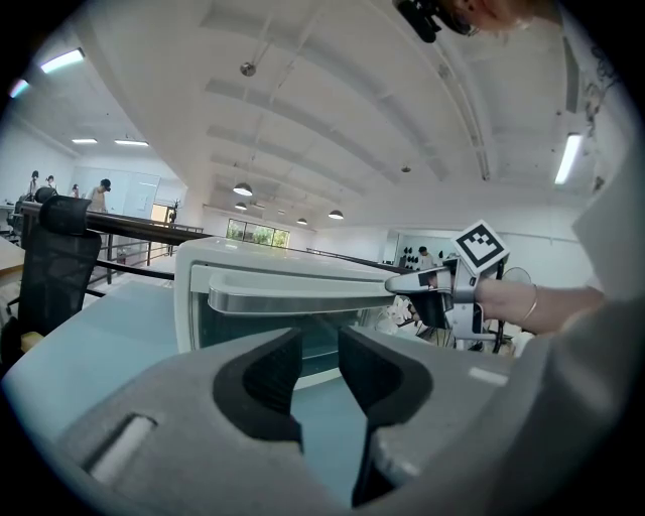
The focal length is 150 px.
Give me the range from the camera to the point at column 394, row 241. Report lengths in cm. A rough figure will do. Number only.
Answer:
579
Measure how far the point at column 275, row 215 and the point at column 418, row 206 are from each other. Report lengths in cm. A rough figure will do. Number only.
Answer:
522
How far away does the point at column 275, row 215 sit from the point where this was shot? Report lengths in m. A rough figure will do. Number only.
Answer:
6.03
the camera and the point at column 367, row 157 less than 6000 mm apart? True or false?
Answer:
true
